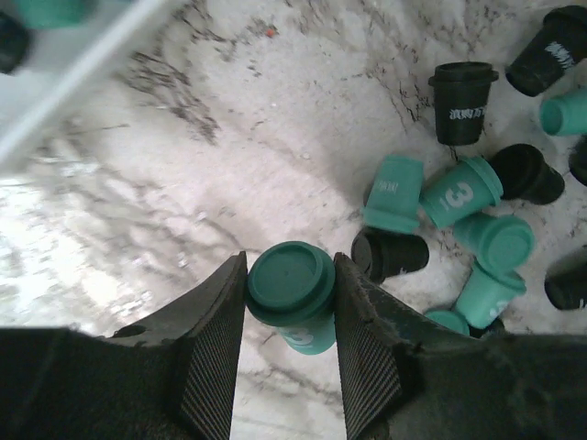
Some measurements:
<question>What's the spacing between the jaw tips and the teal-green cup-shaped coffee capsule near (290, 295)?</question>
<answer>2.2 cm</answer>
